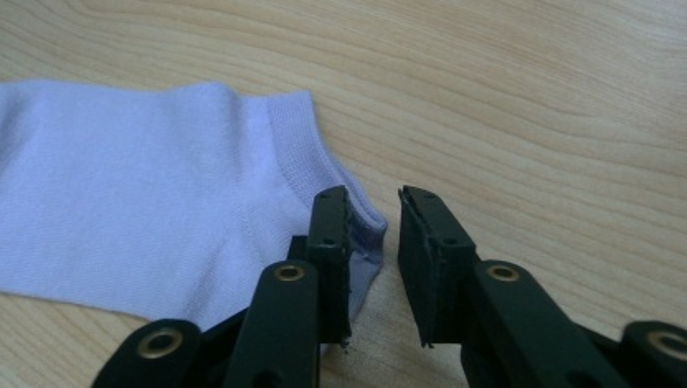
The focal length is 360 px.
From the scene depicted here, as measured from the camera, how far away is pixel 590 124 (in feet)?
0.437

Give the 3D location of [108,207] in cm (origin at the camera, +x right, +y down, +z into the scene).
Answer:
(-7.9, 0.4, 11.9)

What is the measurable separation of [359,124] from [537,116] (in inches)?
2.67

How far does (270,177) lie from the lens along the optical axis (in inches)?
4.83

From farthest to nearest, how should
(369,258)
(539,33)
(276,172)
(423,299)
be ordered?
(539,33) → (276,172) → (369,258) → (423,299)

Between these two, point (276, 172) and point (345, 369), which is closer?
point (345, 369)

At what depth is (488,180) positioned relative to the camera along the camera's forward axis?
0.124 m

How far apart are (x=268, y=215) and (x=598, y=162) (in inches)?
4.58

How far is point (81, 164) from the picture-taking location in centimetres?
12.7

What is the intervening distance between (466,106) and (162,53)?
13.0 cm

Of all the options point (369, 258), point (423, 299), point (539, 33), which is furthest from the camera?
point (539, 33)

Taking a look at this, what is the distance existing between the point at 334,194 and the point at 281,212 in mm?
32

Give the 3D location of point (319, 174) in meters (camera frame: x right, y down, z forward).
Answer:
(-0.008, -0.007, 0.119)

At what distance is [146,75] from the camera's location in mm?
149

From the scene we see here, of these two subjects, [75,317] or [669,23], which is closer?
[75,317]

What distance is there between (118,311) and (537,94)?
0.541ft

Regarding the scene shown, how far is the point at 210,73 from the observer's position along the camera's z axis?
14.9cm

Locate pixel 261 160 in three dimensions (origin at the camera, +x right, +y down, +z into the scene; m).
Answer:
(-0.029, -0.012, 0.125)

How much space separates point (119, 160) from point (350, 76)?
0.303 feet

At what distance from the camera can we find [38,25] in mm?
164

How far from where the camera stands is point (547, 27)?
0.512 feet

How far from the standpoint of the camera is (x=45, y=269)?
11.1 centimetres
